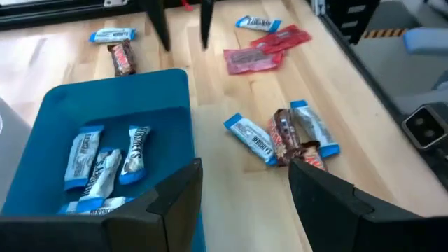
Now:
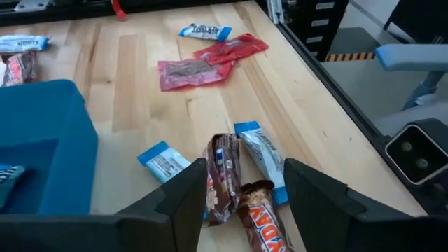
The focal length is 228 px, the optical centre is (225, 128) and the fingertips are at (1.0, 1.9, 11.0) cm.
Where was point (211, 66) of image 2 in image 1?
[266, 54]
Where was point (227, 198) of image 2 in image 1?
[293, 150]
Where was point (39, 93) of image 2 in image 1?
[160, 79]
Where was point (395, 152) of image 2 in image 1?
[410, 126]
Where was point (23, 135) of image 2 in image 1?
[141, 106]
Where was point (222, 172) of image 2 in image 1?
[287, 134]
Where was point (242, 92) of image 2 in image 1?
[292, 76]
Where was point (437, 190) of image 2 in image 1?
[439, 152]
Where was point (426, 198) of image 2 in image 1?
[431, 158]
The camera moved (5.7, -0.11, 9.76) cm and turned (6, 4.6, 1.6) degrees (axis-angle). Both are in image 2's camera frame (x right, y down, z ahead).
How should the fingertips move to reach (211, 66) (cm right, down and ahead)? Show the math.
In image 1: (266, 54)
Lens distortion: small
Without the rotation = (266, 54) rotated by (-6, -4.6, -1.6) degrees = (245, 79)
Parallax in x = 245 - 211 = 34 px
Pixels from centre = 245 - 225 = 20 px
Depth = (focal length * move right - pixels from centre * move ahead) / parallax = (228 * 5.7 - 20 * 9.76) / 34 = (1299.6 - 195.2) / 34 = 1104.4 / 34 = 32.5 cm
Right of the camera = (x - centre x) * depth / focal length = (211 - 225) * 32.5 / 228 = -2.0 cm
Down from the camera = (y - centre y) * depth / focal length = (66 - 128) * 32.5 / 228 = -8.8 cm
From the fingertips = (right, down, depth) - fingertips = (-2.0, -8.8, 32.5) - (1.0, 1.9, 11.0) = (-3.0, -10.7, 21.5) cm
Between the fingers? no
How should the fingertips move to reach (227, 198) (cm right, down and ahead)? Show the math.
In image 1: (293, 150)
Lens distortion: small
Without the rotation = (293, 150) rotated by (-6, -4.6, -1.6) degrees = (275, 172)
Parallax in x = 275 - 227 = 48 px
Pixels from centre = 275 - 225 = 50 px
Depth = (focal length * move right - pixels from centre * move ahead) / parallax = (228 * 5.7 - 50 * 9.76) / 48 = (1299.6 - 488) / 48 = 811.6 / 48 = 16.9 cm
Right of the camera = (x - centre x) * depth / focal length = (227 - 225) * 16.9 / 228 = 0.1 cm
Down from the camera = (y - centre y) * depth / focal length = (198 - 128) * 16.9 / 228 = 5.2 cm
From the fingertips = (right, down, depth) - fingertips = (0.1, 5.2, 16.9) - (1.0, 1.9, 11.0) = (-0.9, 3.3, 5.9) cm
Between the fingers? no
